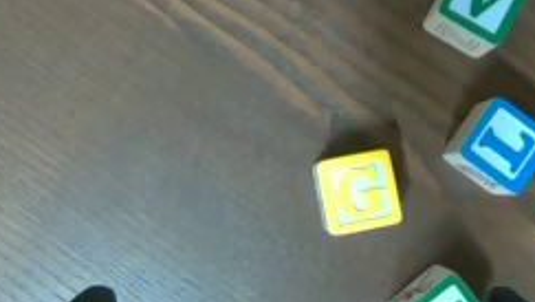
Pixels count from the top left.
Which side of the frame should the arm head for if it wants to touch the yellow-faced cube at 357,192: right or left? Right
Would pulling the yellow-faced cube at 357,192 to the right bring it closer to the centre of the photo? No
